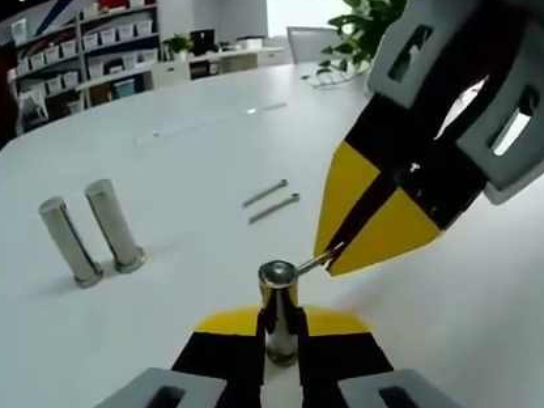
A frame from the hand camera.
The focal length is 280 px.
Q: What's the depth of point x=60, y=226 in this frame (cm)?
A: 13.9 cm.
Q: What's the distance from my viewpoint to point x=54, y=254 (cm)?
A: 18.9 cm.
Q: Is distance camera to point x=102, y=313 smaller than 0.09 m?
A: No.
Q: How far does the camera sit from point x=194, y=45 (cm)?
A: 309.2 cm.
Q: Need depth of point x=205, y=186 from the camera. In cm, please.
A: 27.2 cm.
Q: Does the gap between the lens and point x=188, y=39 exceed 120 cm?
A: Yes.
